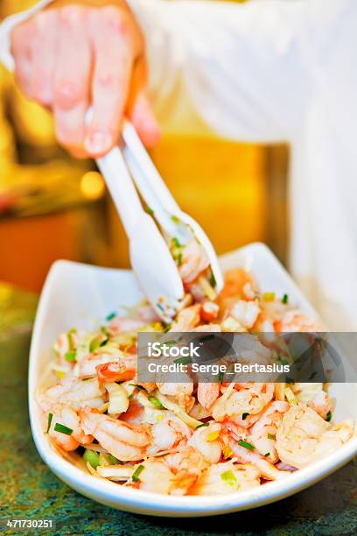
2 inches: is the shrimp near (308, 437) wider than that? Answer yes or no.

no

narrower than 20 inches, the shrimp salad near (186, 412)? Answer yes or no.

yes

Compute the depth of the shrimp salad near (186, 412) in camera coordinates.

roughly 25.5 inches

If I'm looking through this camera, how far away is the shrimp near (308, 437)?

roughly 24.1 inches

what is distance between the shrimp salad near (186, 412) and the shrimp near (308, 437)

roughly 3.4 inches

